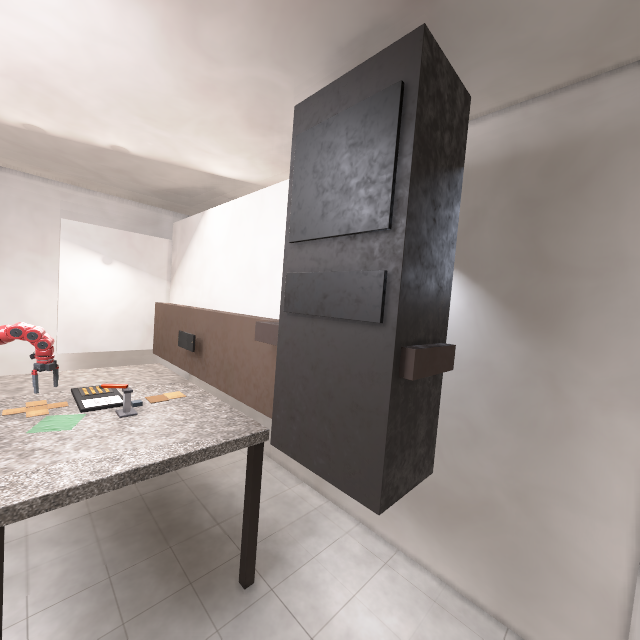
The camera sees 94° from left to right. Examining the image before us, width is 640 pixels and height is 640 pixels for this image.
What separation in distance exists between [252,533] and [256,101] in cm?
227.2

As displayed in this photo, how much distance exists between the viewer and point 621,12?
99.9 cm

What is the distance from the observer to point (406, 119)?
917mm

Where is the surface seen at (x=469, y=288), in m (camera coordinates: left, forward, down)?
(-0.803, 1.599, -0.169)

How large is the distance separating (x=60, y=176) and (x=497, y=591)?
15.275ft

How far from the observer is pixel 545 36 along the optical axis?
110.4 centimetres

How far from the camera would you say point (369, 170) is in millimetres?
990

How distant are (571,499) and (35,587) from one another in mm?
2551

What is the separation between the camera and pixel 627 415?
1176 mm

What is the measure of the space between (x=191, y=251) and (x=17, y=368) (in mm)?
2099

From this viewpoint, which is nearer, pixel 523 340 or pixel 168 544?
pixel 523 340

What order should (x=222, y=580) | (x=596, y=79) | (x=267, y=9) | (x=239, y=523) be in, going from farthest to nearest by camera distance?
(x=239, y=523) > (x=222, y=580) > (x=596, y=79) > (x=267, y=9)

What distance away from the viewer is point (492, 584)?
58.95 inches

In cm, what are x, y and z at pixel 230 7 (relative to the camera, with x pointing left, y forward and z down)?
(32.7, 108.9, -114.3)

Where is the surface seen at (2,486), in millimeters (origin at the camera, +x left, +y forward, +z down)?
(993, 932, 521)

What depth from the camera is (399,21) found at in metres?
1.091

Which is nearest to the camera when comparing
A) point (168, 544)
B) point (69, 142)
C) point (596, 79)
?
point (596, 79)

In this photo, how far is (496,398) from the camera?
4.920 feet

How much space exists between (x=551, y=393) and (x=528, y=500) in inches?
20.58

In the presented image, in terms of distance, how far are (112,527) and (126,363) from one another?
7.346ft

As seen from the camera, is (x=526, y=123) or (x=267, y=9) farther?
(x=526, y=123)

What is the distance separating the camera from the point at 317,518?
208.5 centimetres

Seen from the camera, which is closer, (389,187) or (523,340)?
(389,187)
